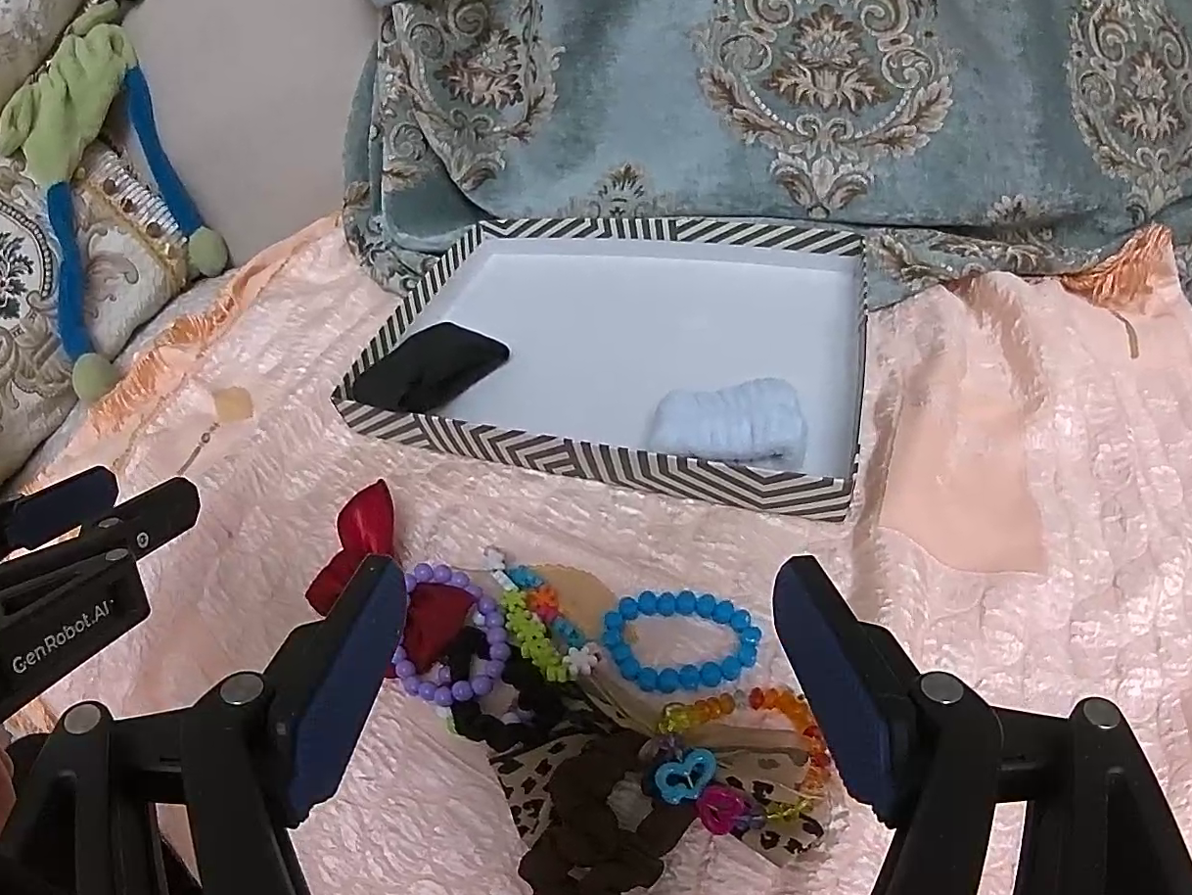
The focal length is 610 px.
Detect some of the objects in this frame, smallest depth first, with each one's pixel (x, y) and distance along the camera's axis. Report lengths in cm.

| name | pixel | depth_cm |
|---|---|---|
| blue bead bracelet | [705, 675] | 23.8 |
| purple bead bracelet | [435, 686] | 24.5 |
| red hair bow | [436, 613] | 26.4 |
| light blue rolled cloth | [760, 419] | 29.8 |
| black smartphone | [435, 364] | 37.1 |

